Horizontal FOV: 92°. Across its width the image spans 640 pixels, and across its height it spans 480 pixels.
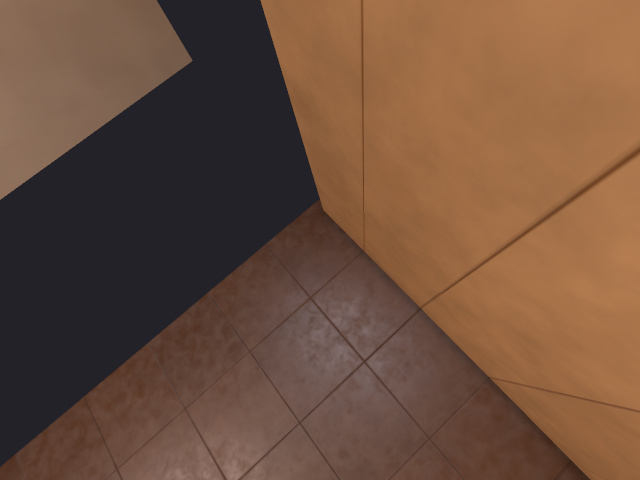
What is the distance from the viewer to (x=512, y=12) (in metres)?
0.233

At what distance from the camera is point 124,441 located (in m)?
1.113

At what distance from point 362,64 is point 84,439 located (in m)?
1.518

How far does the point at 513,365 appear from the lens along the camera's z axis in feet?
2.494

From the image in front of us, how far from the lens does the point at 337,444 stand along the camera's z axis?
1.020m

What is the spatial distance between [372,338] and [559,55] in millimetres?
1013

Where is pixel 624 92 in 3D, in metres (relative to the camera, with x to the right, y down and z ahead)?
(0.210, -0.101, 0.213)

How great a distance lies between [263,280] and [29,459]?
41.99 inches

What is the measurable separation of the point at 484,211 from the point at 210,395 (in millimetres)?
1116

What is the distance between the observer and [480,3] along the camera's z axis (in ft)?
0.811

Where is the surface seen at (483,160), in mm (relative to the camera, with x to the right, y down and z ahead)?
(192, -94, 364)

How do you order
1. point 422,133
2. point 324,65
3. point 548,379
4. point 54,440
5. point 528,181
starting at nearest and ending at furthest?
point 528,181 < point 422,133 < point 324,65 < point 548,379 < point 54,440

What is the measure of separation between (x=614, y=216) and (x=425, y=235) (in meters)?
0.368

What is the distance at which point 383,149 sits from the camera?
0.537 metres

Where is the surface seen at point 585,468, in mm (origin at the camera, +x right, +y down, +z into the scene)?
(746, 642, 868)

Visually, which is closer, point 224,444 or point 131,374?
point 224,444

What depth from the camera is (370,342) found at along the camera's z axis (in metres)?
1.111

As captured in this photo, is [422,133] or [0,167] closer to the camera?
[422,133]

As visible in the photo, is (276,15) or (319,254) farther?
(319,254)

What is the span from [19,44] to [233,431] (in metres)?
1.708

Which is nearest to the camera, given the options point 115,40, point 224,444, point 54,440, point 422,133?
point 422,133

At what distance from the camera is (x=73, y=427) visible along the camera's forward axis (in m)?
1.154

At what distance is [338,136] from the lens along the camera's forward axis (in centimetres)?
65.3
